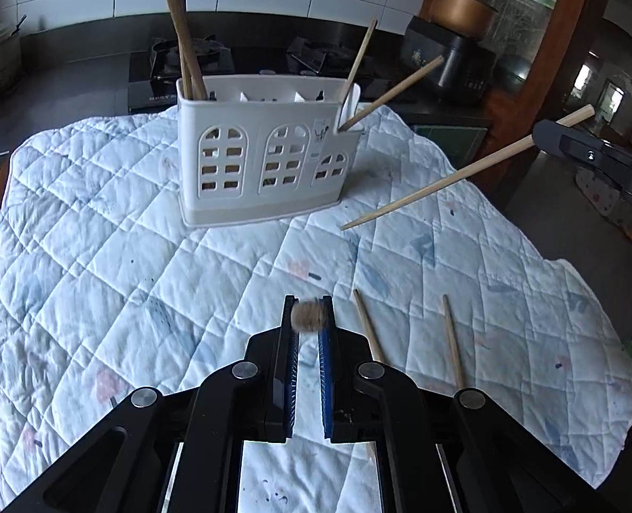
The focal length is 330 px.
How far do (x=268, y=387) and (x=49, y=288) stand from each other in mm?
291

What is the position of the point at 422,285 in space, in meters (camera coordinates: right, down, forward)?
(0.118, 0.033, 0.351)

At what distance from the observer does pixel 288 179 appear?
0.333 metres

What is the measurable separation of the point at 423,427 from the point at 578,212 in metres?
3.742

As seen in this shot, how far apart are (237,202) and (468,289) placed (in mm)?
282

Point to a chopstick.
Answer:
(455, 175)

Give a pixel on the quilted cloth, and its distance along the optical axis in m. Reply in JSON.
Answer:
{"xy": [146, 283], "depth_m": 0.274}

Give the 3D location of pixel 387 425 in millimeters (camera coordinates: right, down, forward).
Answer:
(15, 36, 62)

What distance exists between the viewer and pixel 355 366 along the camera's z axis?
0.271ft

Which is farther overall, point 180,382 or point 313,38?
point 313,38

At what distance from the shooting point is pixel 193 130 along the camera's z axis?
246mm

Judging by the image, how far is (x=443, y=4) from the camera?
0.752 meters

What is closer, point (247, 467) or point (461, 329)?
point (247, 467)

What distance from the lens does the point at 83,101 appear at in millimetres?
498

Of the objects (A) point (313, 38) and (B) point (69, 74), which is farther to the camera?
(A) point (313, 38)

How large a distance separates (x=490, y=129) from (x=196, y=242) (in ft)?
3.703

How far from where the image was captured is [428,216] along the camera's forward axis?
0.437 meters

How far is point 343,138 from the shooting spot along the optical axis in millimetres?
326

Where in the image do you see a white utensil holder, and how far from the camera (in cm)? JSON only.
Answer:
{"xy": [264, 156], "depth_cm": 29.5}

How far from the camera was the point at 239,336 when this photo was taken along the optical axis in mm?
265
